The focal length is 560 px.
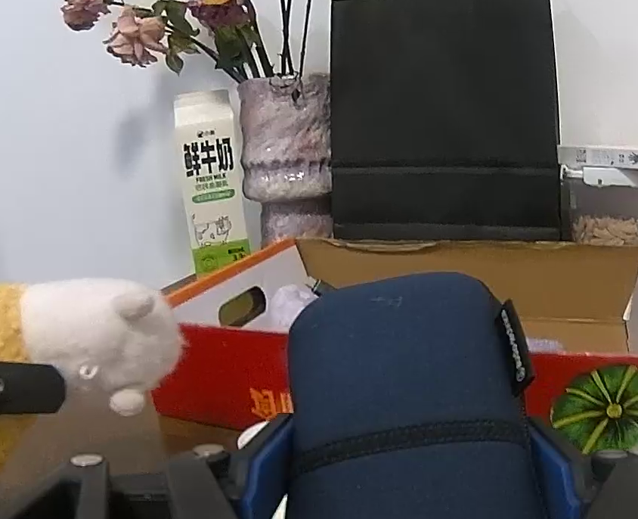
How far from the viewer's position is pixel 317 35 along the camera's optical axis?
2.334 ft

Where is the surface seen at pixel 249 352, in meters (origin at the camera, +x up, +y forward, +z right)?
(-0.051, 0.308, -0.039)

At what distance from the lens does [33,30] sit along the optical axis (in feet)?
3.11

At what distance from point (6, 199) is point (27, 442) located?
922mm

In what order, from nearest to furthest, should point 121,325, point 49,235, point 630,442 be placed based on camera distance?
point 121,325, point 630,442, point 49,235

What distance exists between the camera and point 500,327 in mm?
141

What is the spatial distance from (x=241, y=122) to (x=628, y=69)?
18.28 inches

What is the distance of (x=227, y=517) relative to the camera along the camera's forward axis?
0.07 meters

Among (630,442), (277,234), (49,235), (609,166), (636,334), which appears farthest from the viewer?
(49,235)

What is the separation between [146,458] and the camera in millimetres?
314

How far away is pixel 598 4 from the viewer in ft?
1.81

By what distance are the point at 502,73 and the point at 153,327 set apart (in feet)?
1.48

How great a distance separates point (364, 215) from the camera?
0.63 meters

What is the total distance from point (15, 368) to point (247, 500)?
0.11m

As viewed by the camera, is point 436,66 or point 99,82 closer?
point 436,66

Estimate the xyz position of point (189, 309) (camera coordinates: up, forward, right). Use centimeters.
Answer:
(-3.4, 39.4, -9.3)

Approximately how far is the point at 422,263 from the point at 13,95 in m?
0.96

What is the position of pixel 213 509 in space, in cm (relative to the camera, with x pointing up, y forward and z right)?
(-3.6, 7.7, -1.7)

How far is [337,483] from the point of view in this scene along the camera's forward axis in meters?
0.11

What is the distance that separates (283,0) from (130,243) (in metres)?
0.54

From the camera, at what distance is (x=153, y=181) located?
0.89 meters

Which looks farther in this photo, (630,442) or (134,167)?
(134,167)

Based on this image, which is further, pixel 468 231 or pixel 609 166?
pixel 468 231
